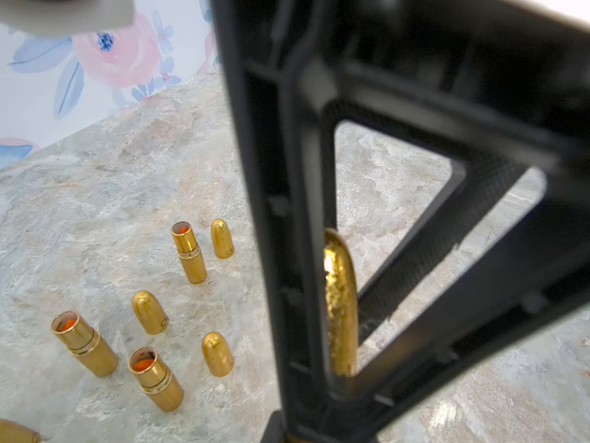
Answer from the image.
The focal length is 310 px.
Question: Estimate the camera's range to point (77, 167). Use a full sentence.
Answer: The z-distance from the camera to point (77, 167) is 44.2 centimetres.

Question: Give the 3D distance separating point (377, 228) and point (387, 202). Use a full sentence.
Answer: From point (377, 228) to point (387, 202) it is 4.7 centimetres.

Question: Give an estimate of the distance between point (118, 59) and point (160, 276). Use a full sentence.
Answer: The distance separating point (118, 59) and point (160, 276) is roughly 40.5 centimetres.

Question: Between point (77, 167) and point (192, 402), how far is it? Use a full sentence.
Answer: The actual distance between point (192, 402) and point (77, 167) is close to 35.1 centimetres.

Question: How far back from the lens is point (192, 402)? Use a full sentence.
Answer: Seen from the camera, point (192, 402) lies at a depth of 23.2 centimetres.

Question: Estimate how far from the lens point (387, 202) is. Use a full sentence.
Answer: Point (387, 202) sits 38.5 centimetres from the camera.

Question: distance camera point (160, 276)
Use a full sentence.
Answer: From the viewpoint of this photo, point (160, 276) is 31.6 centimetres away.

